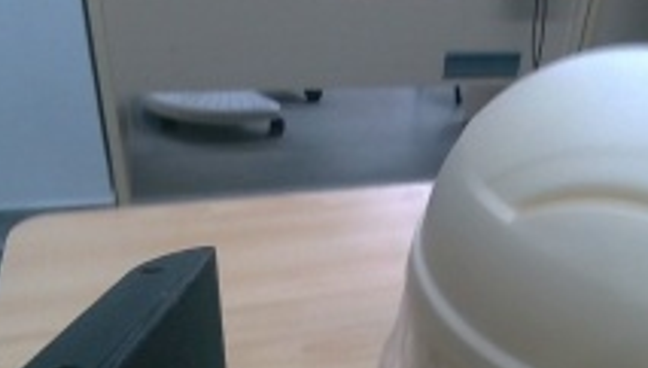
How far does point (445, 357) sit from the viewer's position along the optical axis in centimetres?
18.0

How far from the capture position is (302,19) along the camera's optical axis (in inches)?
59.95

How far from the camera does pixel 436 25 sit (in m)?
1.601

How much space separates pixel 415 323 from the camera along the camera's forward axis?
0.649 feet

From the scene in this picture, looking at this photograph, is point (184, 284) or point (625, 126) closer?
point (184, 284)

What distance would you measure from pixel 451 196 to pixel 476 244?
0.064ft

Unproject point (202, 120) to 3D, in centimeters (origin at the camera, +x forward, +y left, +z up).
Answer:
(203.6, 35.2, 18.3)

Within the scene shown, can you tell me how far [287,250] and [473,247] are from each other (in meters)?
0.293

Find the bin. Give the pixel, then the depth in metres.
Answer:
[588,336], 0.149 metres

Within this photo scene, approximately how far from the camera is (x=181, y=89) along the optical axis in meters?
1.534

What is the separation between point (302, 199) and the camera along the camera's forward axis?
0.521m

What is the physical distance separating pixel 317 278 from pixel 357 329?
0.185 feet

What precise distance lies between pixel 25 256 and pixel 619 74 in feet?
1.260

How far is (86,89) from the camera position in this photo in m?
1.459

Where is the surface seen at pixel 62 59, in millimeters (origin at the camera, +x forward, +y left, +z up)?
(1423, 519, 245)

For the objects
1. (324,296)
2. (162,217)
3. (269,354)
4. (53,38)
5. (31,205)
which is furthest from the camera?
(31,205)

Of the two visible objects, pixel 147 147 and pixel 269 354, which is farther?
pixel 147 147

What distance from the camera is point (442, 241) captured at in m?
0.183
